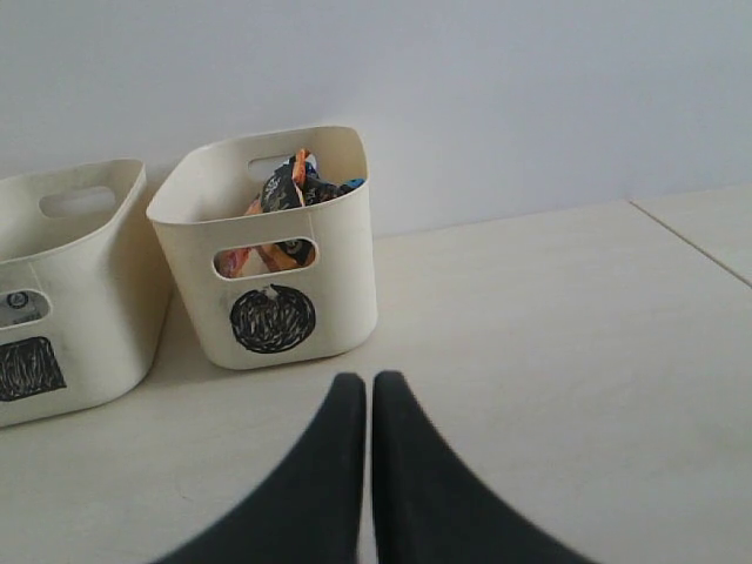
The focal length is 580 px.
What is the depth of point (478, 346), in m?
0.475
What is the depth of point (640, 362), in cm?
43.0
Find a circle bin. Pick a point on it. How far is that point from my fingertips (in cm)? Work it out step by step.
Where the fingertips would meet: pixel (371, 411), depth ≈ 12.0 cm
Circle bin: pixel (327, 296), depth ≈ 45.8 cm
Ahead = object depth − fingertip depth = 45.8 − 12.0 = 33.8 cm
Right of the fingertips ≈ -3.7 cm
Down from the fingertips ≈ -0.1 cm
Distance = √(ahead² + right² + down²) = √(33.8² + (-3.7)² + (-0.1)²) = 34.0 cm
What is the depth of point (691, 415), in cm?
37.8
